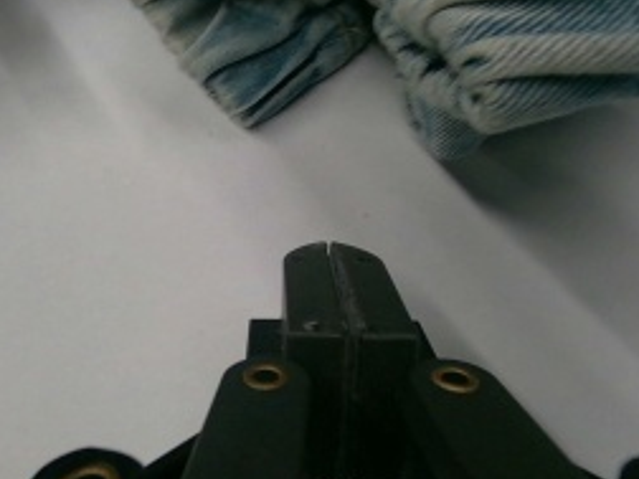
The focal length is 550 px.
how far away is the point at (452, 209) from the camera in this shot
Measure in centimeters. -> 16.1 centimeters
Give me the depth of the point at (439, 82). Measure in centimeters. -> 10.3 centimeters
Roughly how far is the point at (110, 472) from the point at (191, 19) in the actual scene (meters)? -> 0.155 meters
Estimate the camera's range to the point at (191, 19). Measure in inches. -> 6.9 inches
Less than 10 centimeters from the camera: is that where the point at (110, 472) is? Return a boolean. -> true
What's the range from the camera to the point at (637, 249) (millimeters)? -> 148 millimeters
